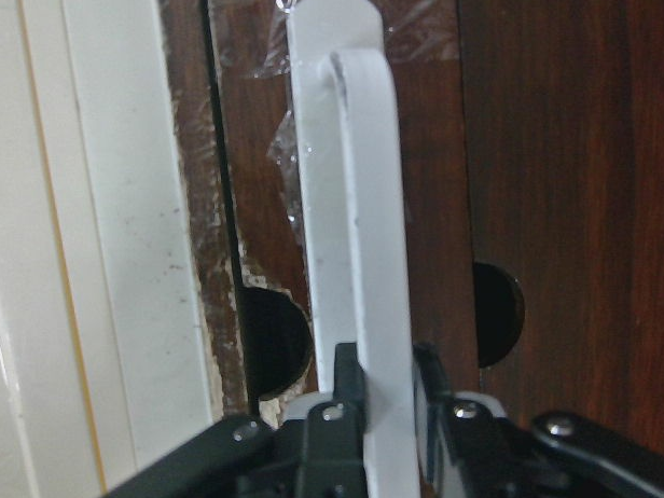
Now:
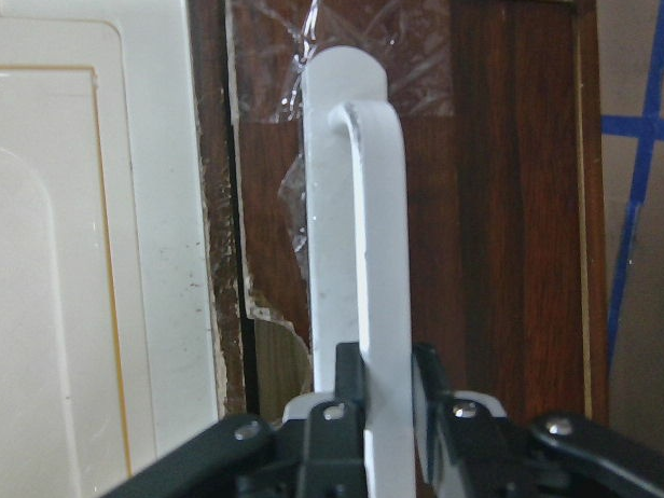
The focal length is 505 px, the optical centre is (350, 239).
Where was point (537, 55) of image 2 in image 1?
out of view
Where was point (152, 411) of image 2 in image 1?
[130, 432]
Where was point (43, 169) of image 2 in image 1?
out of view
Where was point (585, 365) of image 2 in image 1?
out of view
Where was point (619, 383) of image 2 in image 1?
out of view
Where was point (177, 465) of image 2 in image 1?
on the gripper
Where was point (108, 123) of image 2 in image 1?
[41, 46]
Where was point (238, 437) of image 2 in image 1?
on the gripper
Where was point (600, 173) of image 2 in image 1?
out of view
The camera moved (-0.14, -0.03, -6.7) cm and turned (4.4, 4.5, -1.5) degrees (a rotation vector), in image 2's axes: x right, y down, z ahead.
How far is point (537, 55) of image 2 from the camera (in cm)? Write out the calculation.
Same point in image 1: out of view, so can't triangulate
Depth ≈ 25.9 cm
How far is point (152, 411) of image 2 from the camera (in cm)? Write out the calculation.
Same point in image 1: (130, 432)
Lens distortion: small
With the camera's turn undone = (130, 432) rotated by (-4.4, -4.5, 1.5) degrees = (67, 480)
Disparity in x = 67 − 152 = -85 px
Pixels from centre = 67 − 350 = -283 px
Depth = (focal length × move right − pixels from centre × move ahead) / disparity = (505 × (-0.14) − (-283) × (-6.7)) / (-85) = (-70.7 − 1896.1) / (-85) = -1966.8 / (-85) = 23.1 cm
